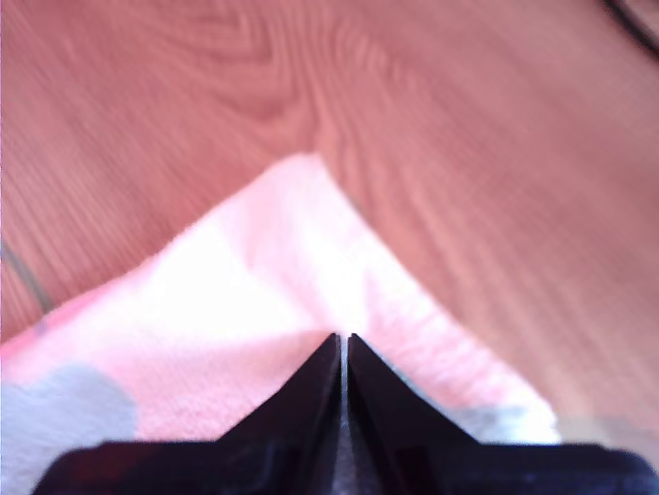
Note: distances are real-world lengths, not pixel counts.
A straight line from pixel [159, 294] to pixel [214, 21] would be 0.13 meters long.
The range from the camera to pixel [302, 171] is 0.17 meters.
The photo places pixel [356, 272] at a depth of 0.15 meters.
